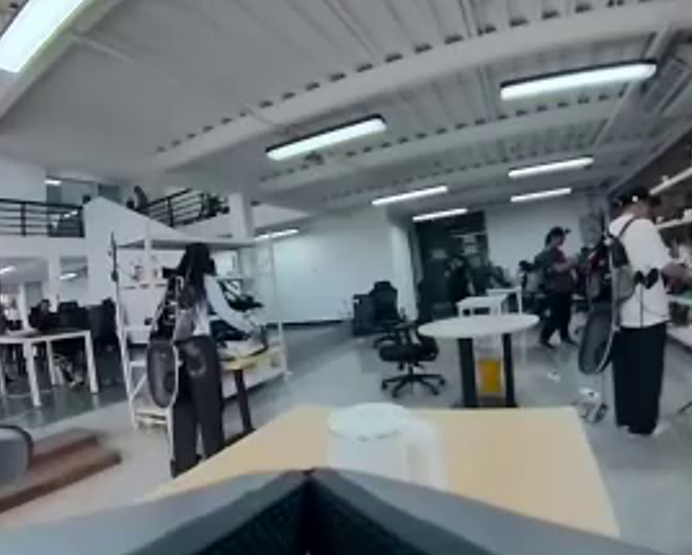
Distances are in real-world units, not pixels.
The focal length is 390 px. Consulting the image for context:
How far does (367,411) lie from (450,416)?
2.375ft

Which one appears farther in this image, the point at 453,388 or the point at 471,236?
the point at 471,236

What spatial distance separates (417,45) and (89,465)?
157.08 inches

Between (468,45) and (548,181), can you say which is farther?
(548,181)

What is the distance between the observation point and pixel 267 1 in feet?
6.41

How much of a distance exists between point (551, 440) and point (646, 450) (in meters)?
1.86

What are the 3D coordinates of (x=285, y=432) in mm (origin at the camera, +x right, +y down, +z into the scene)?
(-198, 518, 1241)

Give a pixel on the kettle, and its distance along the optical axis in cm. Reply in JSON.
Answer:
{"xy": [373, 429], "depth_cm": 56.3}

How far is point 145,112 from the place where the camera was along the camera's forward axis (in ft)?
9.79

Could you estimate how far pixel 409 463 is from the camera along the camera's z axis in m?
0.53

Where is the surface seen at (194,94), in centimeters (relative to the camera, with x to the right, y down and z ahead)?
(-122.1, -151.2, 288.1)

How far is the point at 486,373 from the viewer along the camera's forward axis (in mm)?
3535

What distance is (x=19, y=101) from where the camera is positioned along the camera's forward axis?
2.26 meters

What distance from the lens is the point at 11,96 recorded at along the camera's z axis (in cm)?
190.6

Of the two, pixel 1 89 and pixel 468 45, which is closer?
pixel 1 89

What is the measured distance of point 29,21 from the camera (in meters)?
1.21

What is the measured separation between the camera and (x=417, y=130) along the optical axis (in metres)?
4.49

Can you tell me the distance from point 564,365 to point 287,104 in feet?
12.85
